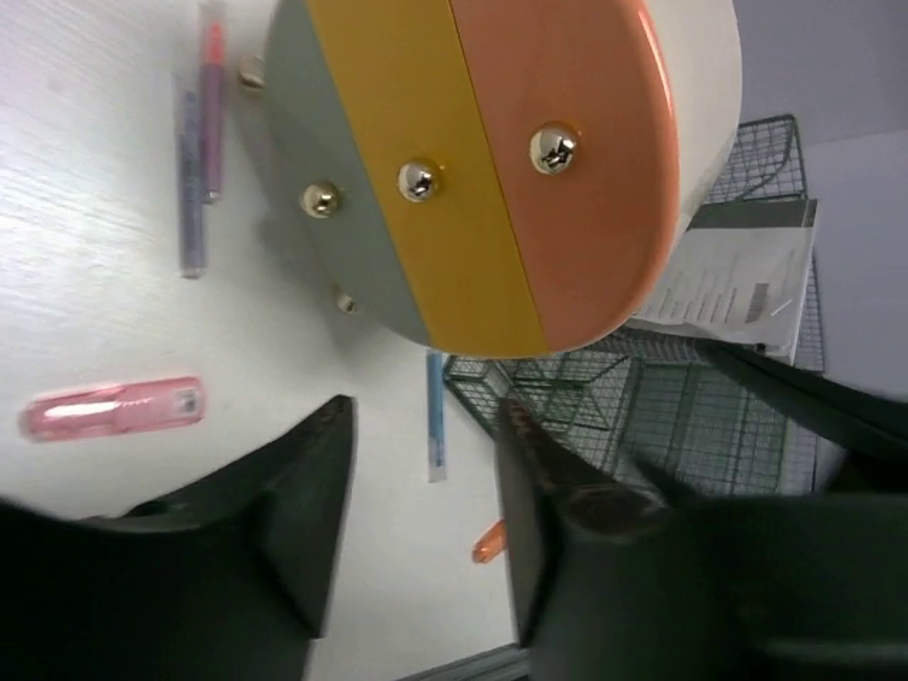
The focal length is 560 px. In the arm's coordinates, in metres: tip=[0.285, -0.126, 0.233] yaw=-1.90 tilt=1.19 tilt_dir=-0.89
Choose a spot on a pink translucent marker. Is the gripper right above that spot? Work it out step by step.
Pink translucent marker: at (156, 405)
Where the gripper would land: (87, 382)
Offset right in the picture: about 0.031 m
Offset up in the picture: about -0.013 m
Picture right, in the arm's axes = (cos(yaw), sin(yaw)) = (cos(-1.90), sin(-1.90)) = (-0.323, -0.946)
Picture up, in the arm's axes = (-sin(yaw), cos(yaw)) = (0.946, -0.323)
Move = offset right * picture right + offset up * picture up = 0.031 * (-0.323, -0.946) + (-0.013) * (0.946, -0.323) = (-0.022, -0.025) m
New position = tip + move = (0.285, -0.126) + (-0.022, -0.025) = (0.263, -0.151) m
Length of the move = sqrt((-0.022)^2 + (-0.025)^2) = 0.033 m
Lined up (within 0.02 m)? 0.033 >= 0.02, so no
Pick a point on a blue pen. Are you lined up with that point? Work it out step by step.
Blue pen: at (436, 471)
Where the gripper would land: (87, 382)
Offset right in the picture: about 0.280 m
Offset up in the picture: about -0.088 m
Picture right, in the arm's axes = (cos(yaw), sin(yaw)) = (cos(-1.90), sin(-1.90)) = (-0.323, -0.946)
Picture up, in the arm's axes = (-sin(yaw), cos(yaw)) = (0.946, -0.323)
Move = offset right * picture right + offset up * picture up = 0.280 * (-0.323, -0.946) + (-0.088) * (0.946, -0.323) = (-0.174, -0.236) m
New position = tip + move = (0.285, -0.126) + (-0.174, -0.236) = (0.111, -0.362) m
Length of the move = sqrt((-0.174)^2 + (-0.236)^2) = 0.293 m
Lined up (within 0.02 m)? 0.293 >= 0.02, so no
